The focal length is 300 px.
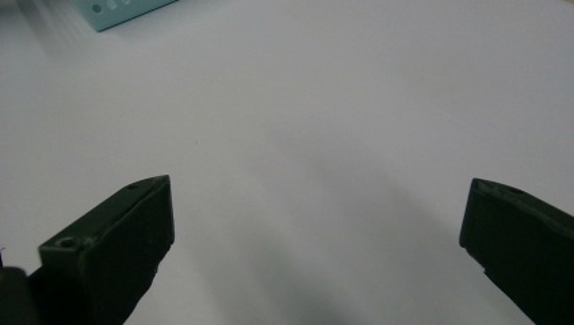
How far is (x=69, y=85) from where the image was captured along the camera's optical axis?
0.27 metres

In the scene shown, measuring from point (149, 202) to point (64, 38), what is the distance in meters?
0.35

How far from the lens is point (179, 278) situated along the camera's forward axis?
15.7cm

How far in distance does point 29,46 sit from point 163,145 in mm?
244

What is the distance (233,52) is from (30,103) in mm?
184

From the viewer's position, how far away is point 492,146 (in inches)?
7.58

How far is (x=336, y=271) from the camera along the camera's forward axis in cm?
15.3

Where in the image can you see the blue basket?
(115,14)

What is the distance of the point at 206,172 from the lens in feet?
0.65

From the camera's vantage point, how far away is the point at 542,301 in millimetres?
67

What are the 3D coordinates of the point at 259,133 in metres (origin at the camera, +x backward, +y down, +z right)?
(-0.215, -0.021, -0.020)

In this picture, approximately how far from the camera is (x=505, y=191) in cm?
7.8

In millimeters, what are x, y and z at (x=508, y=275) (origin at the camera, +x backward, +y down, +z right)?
(-75, 29, 57)

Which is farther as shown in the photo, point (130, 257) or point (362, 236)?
point (362, 236)

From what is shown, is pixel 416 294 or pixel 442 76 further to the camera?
pixel 442 76

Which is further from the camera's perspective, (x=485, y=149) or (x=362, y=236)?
(x=485, y=149)

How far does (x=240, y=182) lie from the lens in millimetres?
190

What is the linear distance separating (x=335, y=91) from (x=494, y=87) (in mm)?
122
